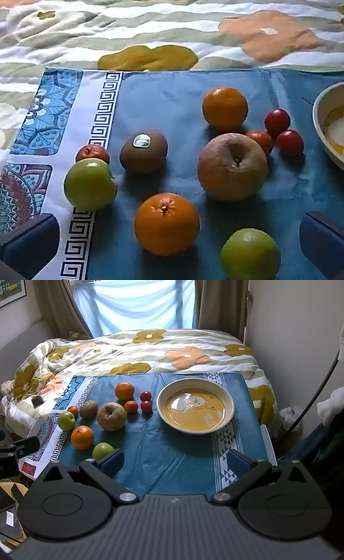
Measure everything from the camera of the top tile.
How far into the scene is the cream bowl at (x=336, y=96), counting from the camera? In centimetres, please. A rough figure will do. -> roughly 49 cm
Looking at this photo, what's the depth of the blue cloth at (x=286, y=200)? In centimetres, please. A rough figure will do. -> roughly 39 cm
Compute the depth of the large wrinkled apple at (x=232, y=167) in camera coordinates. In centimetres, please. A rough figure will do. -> roughly 36 cm
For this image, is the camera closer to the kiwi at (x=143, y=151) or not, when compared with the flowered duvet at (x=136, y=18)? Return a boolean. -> true
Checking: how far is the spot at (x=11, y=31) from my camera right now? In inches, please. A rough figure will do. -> roughly 43 in
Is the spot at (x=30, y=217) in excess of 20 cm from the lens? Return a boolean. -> true
